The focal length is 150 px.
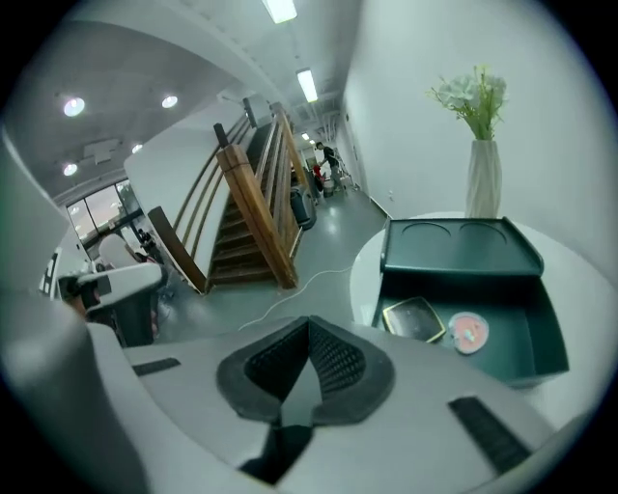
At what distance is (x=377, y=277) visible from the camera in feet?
0.853

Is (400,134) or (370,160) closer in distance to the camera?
(400,134)

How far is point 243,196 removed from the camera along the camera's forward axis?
96.4 cm

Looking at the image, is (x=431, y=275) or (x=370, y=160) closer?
(x=431, y=275)

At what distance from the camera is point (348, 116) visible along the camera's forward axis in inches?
94.45

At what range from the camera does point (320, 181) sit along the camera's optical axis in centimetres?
389.4

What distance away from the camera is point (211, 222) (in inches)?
84.01

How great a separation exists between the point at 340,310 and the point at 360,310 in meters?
0.949

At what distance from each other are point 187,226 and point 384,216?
286.5cm

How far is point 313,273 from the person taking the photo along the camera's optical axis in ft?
4.982

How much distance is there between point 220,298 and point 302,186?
208.7cm

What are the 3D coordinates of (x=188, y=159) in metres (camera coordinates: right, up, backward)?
(-1.976, 1.386, -1.786)

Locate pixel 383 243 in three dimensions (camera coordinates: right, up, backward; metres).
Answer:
(0.116, 0.000, -0.211)

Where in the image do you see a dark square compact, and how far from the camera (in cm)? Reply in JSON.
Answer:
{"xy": [413, 319], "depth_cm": 14.8}

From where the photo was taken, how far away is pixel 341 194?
12.338 ft

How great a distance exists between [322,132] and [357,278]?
16.961ft

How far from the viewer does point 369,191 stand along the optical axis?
265.4 centimetres

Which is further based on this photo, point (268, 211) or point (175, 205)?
point (175, 205)
